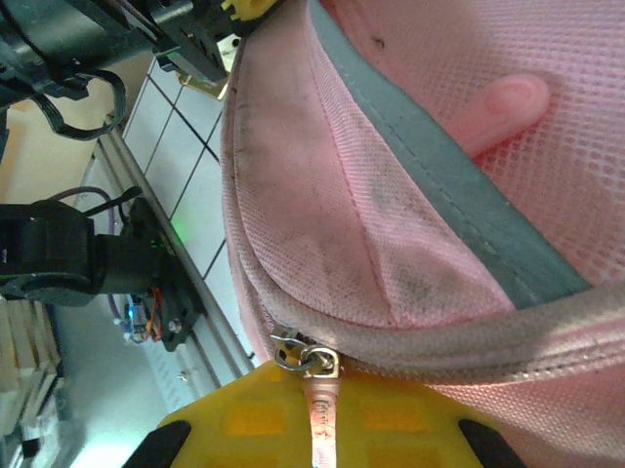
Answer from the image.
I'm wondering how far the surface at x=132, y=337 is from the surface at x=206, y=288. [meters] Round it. About 0.15 meters, straight-line.
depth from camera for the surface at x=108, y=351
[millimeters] Close to 511 millimeters.
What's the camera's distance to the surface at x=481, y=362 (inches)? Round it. It's about 3 inches away.
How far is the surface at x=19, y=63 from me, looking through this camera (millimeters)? Roughly 147 millimeters from the viewpoint.
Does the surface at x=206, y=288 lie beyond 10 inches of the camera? yes
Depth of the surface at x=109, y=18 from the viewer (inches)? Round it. It's about 5 inches away.
